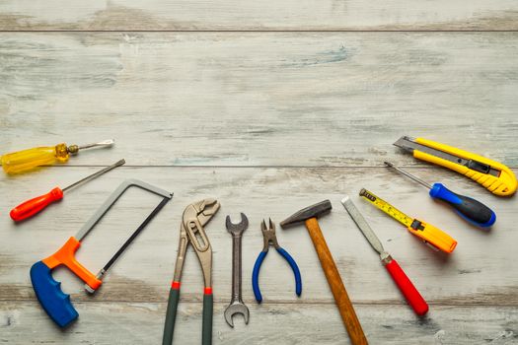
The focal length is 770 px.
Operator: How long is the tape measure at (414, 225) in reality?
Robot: 16.1 centimeters
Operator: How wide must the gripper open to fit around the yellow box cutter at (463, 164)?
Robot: 3.4 centimeters
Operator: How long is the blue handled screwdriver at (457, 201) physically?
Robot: 18.3 centimeters
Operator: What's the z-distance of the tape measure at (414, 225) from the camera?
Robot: 114.3 centimeters
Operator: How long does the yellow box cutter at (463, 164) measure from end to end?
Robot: 19.2 centimeters
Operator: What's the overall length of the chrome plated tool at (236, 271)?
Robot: 16.7 centimeters
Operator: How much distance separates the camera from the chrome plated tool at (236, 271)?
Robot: 113.9 centimeters
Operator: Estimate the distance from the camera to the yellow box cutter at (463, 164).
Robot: 116.7 centimeters
